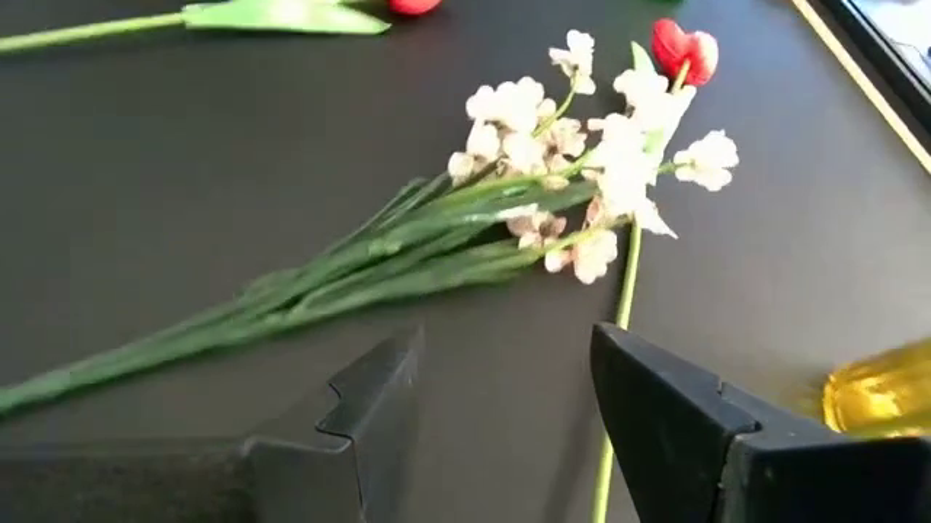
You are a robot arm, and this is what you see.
Imagine someone sliding the yellow vase located at (877, 391) over to the stem located at (56, 37). Right or left, in the image? Answer in JSON. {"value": "left"}
in the photo, does the yellow vase located at (877, 391) have to go down or up to get to the stem located at (56, 37)? Answer in JSON. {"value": "up"}
